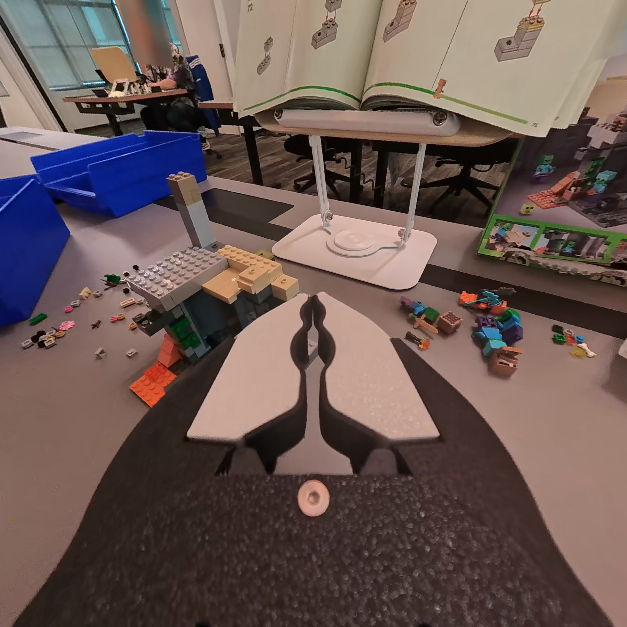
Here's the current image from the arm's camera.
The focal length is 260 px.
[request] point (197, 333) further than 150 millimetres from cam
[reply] Yes.
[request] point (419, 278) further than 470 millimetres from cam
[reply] No.
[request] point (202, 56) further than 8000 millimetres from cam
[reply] No.
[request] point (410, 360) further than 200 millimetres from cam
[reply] No.
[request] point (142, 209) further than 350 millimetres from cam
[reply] Yes.
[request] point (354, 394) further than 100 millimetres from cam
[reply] No.
